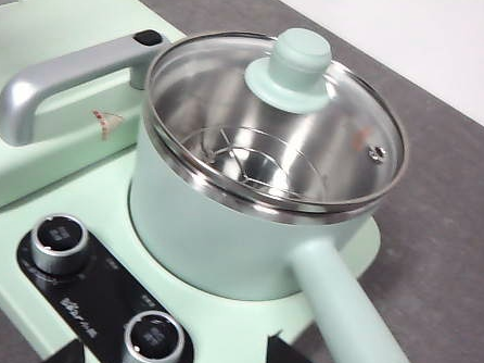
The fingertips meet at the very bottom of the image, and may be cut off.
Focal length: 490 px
Question: What move in the plane at right angles to the fingers makes the tool tip face the lid seen at column 276, row 91 head-on, in millimetres?
Answer: right: 55, up: 49

Question: What's the remaining forward stroke to the lid seen at column 276, row 91, in millimetres? Digits only.
Answer: 174

